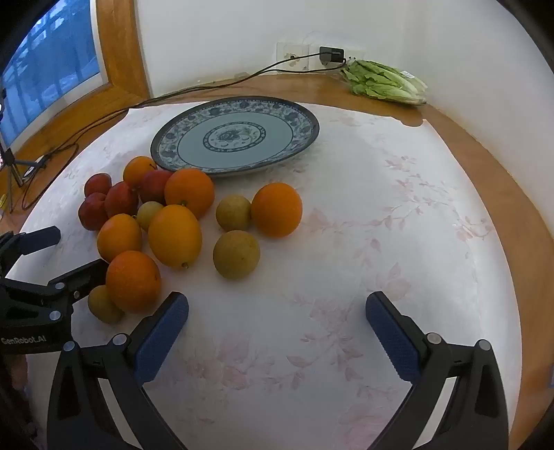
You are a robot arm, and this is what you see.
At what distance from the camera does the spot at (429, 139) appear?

22.6 centimetres.

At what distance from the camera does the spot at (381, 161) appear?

18.6 centimetres.

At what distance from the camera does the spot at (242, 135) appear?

20.5 centimetres.

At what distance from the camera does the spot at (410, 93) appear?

30.9 centimetres.

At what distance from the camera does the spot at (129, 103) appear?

35.7 centimetres.

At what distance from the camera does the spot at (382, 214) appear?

14.7 centimetres.

